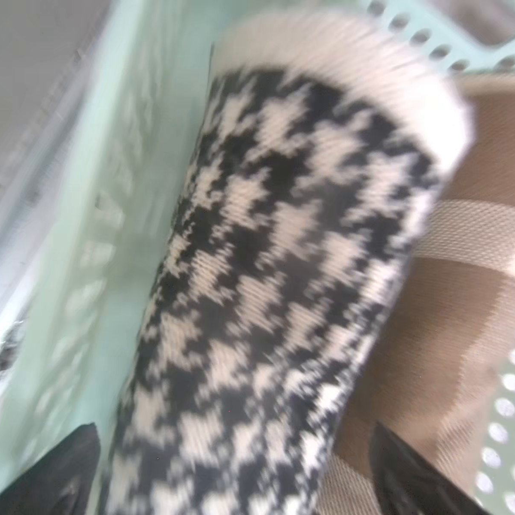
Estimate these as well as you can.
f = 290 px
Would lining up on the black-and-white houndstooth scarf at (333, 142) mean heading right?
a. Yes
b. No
a. Yes
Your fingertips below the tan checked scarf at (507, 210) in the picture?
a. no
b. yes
b. yes
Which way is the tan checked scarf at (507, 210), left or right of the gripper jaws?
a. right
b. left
a. right
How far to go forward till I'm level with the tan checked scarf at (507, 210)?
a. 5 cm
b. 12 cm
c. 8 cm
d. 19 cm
c. 8 cm
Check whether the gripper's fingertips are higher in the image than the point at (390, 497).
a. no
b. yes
b. yes
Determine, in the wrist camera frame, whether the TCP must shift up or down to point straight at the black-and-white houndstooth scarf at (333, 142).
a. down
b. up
b. up
